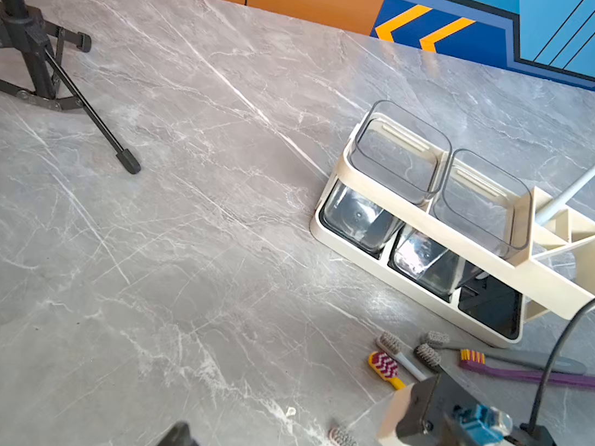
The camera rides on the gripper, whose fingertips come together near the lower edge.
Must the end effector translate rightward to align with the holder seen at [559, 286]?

Yep

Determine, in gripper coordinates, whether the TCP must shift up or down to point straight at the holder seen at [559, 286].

down

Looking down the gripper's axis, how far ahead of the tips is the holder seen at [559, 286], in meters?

0.165

